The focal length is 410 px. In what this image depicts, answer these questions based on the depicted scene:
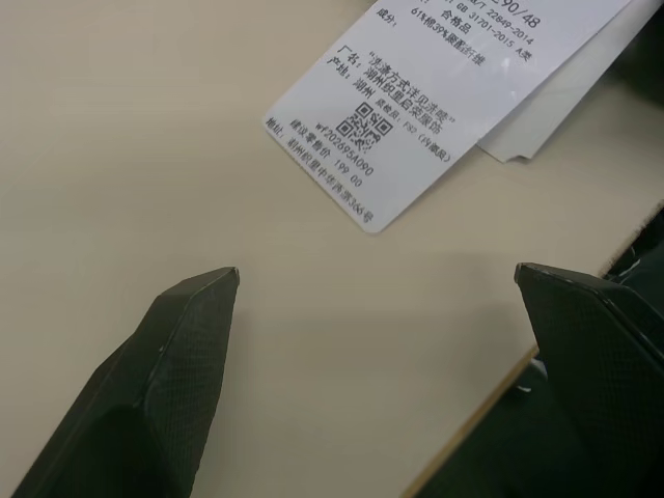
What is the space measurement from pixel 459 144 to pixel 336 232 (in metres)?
0.043

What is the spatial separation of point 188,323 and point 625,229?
0.378 ft

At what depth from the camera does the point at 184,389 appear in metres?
0.066

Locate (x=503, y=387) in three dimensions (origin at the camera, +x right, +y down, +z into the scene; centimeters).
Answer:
(4.1, 3.3, 9.8)

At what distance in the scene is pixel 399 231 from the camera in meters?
0.116

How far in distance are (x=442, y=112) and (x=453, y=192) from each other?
0.024 meters

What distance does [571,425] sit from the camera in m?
0.073

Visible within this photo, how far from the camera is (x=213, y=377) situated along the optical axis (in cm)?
7.9

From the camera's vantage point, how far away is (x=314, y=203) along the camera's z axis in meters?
0.122

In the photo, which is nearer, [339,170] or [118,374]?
[118,374]

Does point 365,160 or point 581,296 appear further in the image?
point 365,160

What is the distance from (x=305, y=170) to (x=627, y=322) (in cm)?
9.0

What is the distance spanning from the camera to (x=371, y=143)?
12.2 cm

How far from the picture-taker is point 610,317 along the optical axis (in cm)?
6.7

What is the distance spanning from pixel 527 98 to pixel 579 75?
16 millimetres

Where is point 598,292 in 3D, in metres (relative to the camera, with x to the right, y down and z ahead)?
(0.046, 0.007, 0.070)

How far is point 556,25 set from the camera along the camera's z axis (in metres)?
0.116

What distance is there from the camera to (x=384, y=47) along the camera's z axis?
0.420 ft

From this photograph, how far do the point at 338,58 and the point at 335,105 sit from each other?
0.057 feet

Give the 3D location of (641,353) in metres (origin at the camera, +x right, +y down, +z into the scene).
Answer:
(0.047, 0.016, 0.061)
